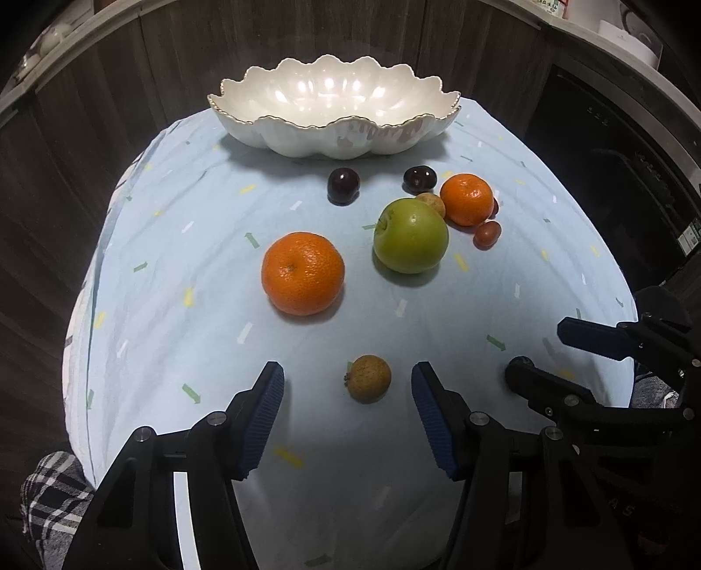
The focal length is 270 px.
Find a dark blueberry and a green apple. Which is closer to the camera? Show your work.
Dark blueberry: pixel (344, 181), depth ≈ 20.0 cm
Green apple: pixel (410, 242), depth ≈ 15.0 cm
Compare the depths: 15.0 < 20.0
Closer to the camera: green apple
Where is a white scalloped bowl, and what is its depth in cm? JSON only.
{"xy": [332, 108], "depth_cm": 30.5}
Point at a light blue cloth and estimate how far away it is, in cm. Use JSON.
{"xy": [174, 309], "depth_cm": 15.6}
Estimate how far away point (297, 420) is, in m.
0.130
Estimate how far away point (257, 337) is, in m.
0.152
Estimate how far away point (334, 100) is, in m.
0.315
